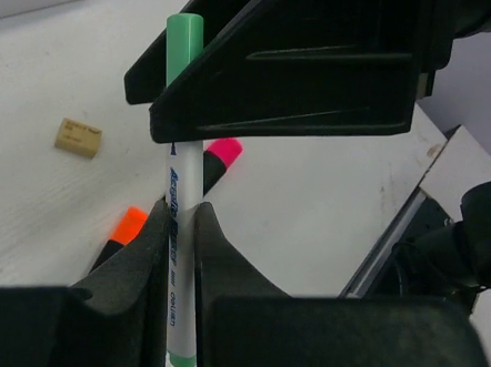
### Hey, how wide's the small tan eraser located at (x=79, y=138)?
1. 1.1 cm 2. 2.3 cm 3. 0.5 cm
2

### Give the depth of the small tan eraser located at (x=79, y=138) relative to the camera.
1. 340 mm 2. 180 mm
1

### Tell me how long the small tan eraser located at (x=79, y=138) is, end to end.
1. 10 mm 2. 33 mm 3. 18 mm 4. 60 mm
2

